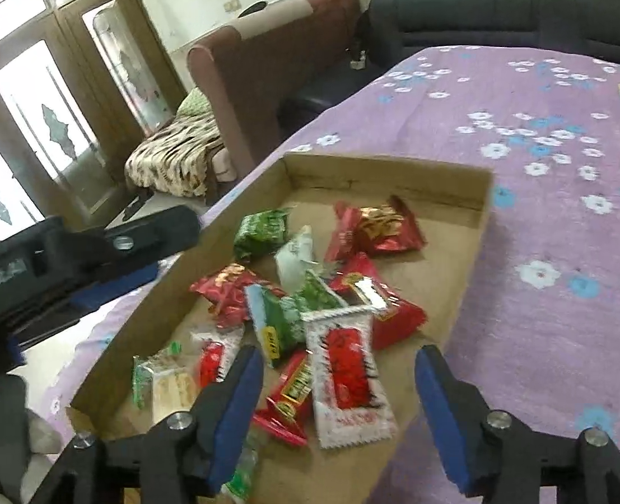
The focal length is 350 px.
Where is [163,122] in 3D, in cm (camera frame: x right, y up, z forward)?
(-142.8, 124.6, 294.4)

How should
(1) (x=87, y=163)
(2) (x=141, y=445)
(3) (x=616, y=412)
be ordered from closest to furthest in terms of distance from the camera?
(2) (x=141, y=445), (3) (x=616, y=412), (1) (x=87, y=163)

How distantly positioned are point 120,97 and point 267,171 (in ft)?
10.017

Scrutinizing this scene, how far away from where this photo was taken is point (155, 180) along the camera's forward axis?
2.165 meters

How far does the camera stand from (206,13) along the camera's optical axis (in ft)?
7.180

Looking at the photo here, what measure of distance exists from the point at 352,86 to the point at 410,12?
18.49 inches

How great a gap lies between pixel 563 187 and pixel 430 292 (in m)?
0.154

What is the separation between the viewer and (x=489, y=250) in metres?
0.213

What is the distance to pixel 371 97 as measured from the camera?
45.1 centimetres

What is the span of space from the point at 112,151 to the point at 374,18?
2.429 meters

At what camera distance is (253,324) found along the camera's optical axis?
0.230m

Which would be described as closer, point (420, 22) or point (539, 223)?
point (539, 223)

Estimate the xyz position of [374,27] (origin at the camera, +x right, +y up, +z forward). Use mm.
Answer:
(278, 1064, 1350)

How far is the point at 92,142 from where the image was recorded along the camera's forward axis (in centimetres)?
244.7

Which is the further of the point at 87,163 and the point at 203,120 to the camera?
the point at 87,163

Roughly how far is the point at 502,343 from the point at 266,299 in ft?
0.458

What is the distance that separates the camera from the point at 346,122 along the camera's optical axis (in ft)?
1.358

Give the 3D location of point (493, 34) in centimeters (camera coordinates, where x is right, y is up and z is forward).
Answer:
(70.7, 88.7, 103.0)

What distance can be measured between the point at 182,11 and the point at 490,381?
128.34 inches

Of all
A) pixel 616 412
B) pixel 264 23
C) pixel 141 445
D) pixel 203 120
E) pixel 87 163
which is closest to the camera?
pixel 141 445

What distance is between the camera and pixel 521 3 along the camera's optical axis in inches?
34.38

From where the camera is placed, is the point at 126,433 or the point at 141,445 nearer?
the point at 141,445

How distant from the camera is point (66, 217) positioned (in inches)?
94.01
